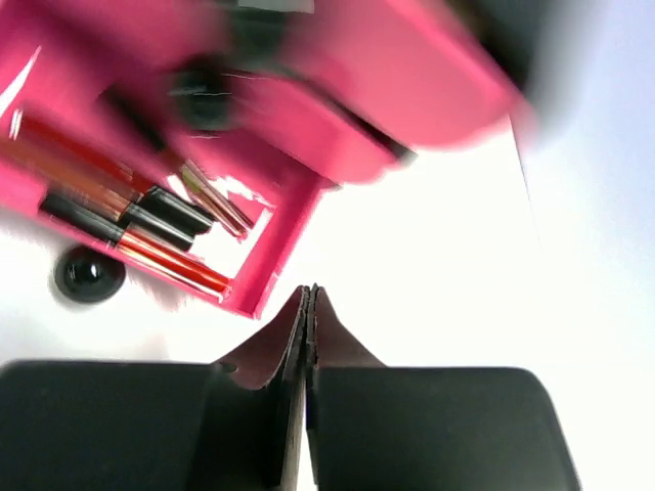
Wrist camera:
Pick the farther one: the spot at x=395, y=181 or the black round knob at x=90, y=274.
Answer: spot at x=395, y=181
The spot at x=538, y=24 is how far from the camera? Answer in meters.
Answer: 0.12
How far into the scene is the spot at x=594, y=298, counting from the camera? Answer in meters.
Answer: 0.38
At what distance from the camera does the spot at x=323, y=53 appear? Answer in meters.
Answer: 0.12
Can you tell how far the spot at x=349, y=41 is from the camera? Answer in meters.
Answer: 0.11
